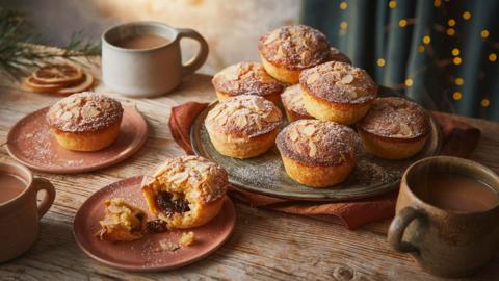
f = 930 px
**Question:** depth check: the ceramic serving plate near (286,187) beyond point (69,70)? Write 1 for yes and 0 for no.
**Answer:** 0

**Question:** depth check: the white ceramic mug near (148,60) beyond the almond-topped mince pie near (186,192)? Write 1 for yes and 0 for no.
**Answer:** 1

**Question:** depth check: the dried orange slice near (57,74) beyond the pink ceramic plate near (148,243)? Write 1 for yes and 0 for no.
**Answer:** 1

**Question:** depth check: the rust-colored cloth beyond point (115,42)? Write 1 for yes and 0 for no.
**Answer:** 0

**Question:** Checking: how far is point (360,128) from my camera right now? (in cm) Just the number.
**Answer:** 90.1

